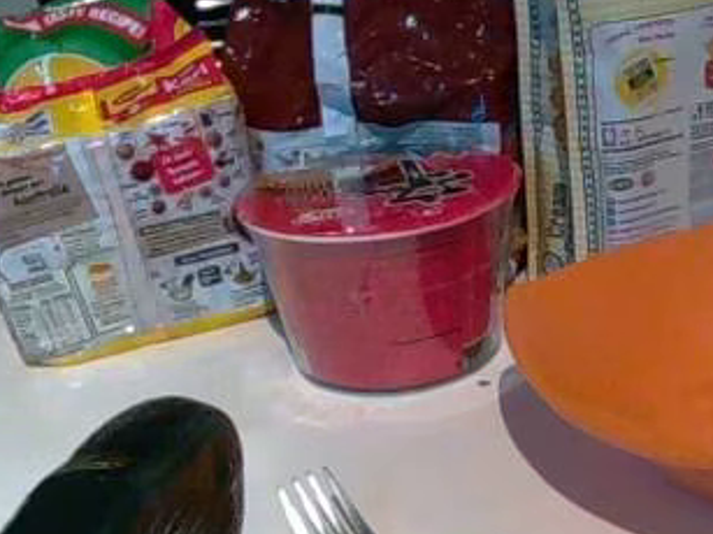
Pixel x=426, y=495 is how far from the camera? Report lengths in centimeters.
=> Roughly 35.4 centimeters from the viewpoint.
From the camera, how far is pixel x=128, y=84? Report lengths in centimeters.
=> That's 50.4 centimeters.
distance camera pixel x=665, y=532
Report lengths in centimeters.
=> Approximately 31.1 centimeters.
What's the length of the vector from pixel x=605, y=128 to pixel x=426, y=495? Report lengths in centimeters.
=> It comes to 18.3 centimeters.
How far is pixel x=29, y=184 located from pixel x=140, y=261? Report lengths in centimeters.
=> Estimated: 6.2 centimeters.
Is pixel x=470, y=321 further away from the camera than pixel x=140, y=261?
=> no
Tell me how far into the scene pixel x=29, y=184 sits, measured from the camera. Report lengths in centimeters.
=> About 47.5 centimeters.
